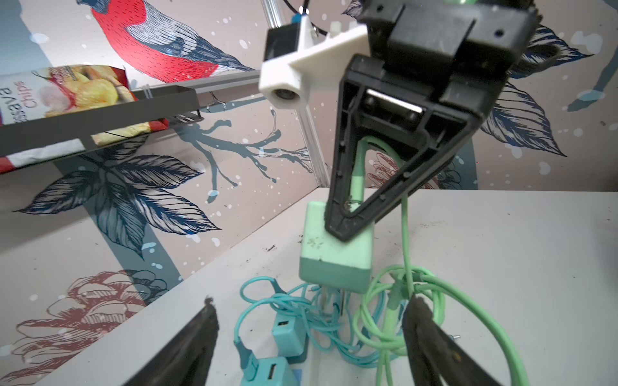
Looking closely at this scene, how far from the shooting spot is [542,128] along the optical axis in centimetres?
42.4

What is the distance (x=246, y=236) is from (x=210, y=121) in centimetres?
34.7

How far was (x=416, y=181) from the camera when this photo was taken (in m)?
0.101

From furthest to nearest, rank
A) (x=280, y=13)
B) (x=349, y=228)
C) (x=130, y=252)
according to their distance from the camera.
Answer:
(x=280, y=13)
(x=130, y=252)
(x=349, y=228)

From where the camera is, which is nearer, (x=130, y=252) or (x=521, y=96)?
(x=521, y=96)

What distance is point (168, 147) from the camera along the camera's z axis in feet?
1.853

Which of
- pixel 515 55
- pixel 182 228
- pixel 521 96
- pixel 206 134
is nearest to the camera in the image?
pixel 515 55

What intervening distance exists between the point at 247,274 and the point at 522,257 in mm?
467

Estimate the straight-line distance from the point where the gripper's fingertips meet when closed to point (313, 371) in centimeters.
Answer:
20.0

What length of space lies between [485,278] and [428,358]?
291mm

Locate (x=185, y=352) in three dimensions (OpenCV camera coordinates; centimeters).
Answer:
(-4.0, 5.0, 7.1)

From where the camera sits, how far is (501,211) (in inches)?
15.37

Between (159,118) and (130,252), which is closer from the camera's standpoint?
(159,118)

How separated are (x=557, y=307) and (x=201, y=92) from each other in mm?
778

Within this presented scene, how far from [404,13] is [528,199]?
48.2cm

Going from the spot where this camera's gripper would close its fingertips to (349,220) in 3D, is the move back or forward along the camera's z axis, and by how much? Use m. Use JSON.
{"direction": "forward", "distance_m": 0.022}

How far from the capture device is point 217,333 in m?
0.096

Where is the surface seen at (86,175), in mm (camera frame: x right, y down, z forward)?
(-478, -25, 466)

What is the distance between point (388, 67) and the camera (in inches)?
4.05

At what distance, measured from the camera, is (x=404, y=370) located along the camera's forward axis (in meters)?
0.223

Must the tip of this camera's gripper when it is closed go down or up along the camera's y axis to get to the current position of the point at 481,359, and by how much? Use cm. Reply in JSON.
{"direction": "down", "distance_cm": 10.6}

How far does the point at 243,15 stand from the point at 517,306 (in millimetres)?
898

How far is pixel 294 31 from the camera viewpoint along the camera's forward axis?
5.85 inches

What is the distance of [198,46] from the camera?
0.610m

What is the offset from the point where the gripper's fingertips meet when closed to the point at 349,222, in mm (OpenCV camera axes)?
(23, -34, 22)

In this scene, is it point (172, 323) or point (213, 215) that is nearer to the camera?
point (172, 323)

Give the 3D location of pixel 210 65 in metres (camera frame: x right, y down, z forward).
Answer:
(-0.284, -0.335, 0.631)
